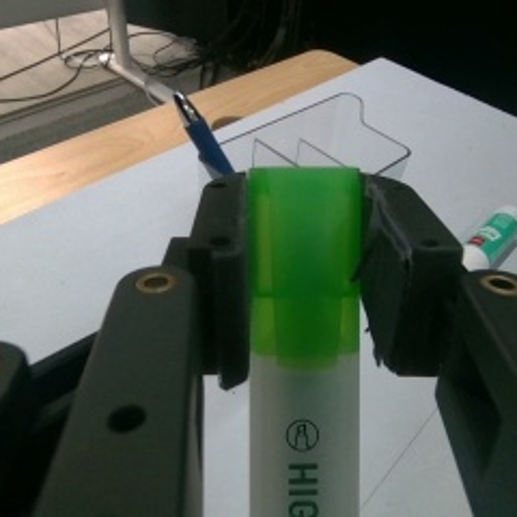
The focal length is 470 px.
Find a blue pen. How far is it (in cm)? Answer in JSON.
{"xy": [212, 156], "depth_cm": 23.9}
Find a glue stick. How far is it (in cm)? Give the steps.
Location: (485, 250)
Edge pixels: (479, 226), (505, 252)
Span in pixels = sqrt((505 - 479)^2 + (252 - 226)^2) = 37 px
Actual span: about 2.6 cm
Distance from the camera = focal length * actual span / span in pixels = 470 * 2.6 / 37 = 33.0 cm
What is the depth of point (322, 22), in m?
1.427
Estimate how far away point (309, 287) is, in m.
0.090
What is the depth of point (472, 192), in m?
0.419
